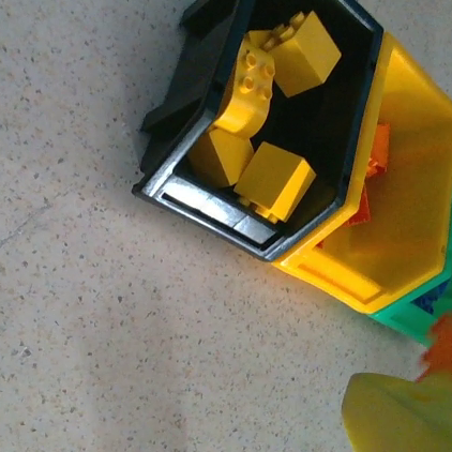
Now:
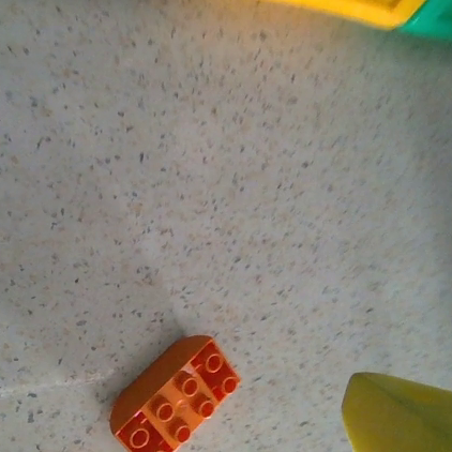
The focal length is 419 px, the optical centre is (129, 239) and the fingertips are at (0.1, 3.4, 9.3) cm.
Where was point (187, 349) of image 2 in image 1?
out of view
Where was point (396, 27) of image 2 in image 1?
[366, 313]
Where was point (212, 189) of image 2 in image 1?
[233, 375]
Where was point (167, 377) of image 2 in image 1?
out of view
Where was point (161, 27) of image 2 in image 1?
[233, 269]
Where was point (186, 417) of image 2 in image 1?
out of view
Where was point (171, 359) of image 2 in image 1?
out of view
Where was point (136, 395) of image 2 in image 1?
out of view
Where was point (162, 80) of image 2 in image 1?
[225, 299]
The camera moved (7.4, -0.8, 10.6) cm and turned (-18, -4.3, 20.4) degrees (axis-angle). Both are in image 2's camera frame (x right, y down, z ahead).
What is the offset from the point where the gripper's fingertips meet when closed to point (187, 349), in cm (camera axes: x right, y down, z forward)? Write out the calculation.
Match in image 1: out of view, so can't triangulate
Depth ≈ 20.2 cm
Right of the camera = (x - centre x) · depth / focal length = (187 - 129) · 20.2 / 419 = 2.8 cm
Down from the camera = (y - centre y) · depth / focal length = (349 - 239) · 20.2 / 419 = 5.3 cm
From the fingertips = (right, down, depth) - fingertips = (2.8, 5.3, 20.2) - (0.1, 3.4, 9.3) = (2.7, 1.9, 10.9) cm
Between the fingers? no
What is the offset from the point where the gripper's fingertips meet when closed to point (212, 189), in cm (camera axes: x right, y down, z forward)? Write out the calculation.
Match in image 1: (233, 375)
Lens distortion: small
Without the rotation = (233, 375) rotated by (18, 4.3, -20.4) degrees = (280, 194)
Disparity in x = 280 - 212 = 68 px
Pixels from centre = 280 - 129 = 151 px
Depth = (focal length · move right - pixels from centre · move ahead) / disparity = (419 · 7.4 - 151 · 10.6) / 68 = (3100.6 - 1600.6) / 68 = 1500 / 68 = 22.1 cm
Right of the camera = (x - centre x) · depth / focal length = (212 - 129) · 22.1 / 419 = 4.4 cm
Down from the camera = (y - centre y) · depth / focal length = (189 - 239) · 22.1 / 419 = -2.6 cm
From the fingertips = (right, down, depth) - fingertips = (4.4, -2.6, 22.1) - (0.1, 3.4, 9.3) = (4.3, -6.0, 12.8) cm
Between the fingers? no
